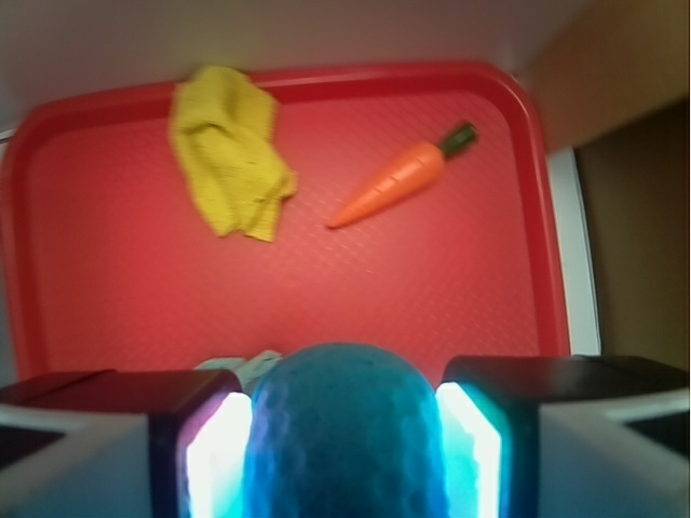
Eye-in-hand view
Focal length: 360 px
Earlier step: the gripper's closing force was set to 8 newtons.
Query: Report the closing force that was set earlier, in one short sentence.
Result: The closing force was set to 8 newtons.
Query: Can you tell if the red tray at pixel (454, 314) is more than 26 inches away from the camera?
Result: no
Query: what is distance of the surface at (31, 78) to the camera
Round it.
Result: 8 inches
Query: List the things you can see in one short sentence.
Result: I can see a red tray, a carrot, a crumpled yellow cloth, a rounded blue object between the gripper's jaws and a pale object partly hidden behind it.
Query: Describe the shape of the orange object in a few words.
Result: Long and tapered to a point
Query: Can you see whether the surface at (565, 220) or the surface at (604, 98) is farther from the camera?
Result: the surface at (565, 220)
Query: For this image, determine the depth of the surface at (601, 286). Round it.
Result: 11 inches
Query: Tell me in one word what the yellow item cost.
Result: Unknown
